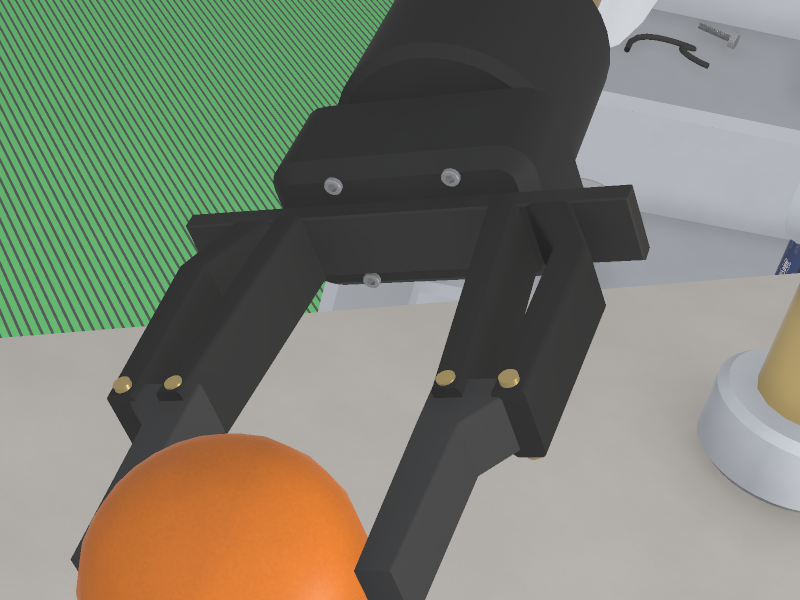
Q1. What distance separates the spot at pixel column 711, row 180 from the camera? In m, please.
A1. about 2.147 m

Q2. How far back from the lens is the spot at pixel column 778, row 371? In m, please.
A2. about 0.692 m

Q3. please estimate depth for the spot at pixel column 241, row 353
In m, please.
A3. about 0.410 m

